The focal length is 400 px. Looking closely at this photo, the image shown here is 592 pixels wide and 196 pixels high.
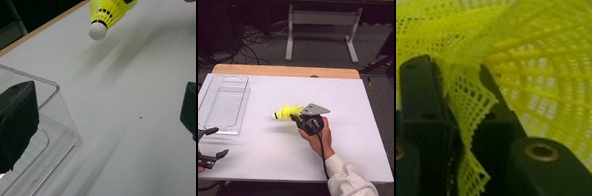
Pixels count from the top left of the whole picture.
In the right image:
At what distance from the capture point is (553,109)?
14.1 cm

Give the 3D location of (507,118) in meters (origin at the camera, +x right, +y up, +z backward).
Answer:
(0.002, -0.004, -0.081)

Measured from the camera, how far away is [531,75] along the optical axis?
0.140 metres

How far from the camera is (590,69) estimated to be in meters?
0.129

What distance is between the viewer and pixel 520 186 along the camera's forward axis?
68 mm

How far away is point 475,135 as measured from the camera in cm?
8.0

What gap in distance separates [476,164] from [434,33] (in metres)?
0.050

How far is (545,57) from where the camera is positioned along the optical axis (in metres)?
0.135

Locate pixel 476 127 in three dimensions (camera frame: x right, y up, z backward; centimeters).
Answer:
(-0.4, -0.6, -8.0)

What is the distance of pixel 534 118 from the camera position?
14.7 cm

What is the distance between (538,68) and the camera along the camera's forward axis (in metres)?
0.142

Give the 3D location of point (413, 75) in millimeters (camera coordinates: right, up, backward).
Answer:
(-19, 5, -93)

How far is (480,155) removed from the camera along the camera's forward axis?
0.081 meters
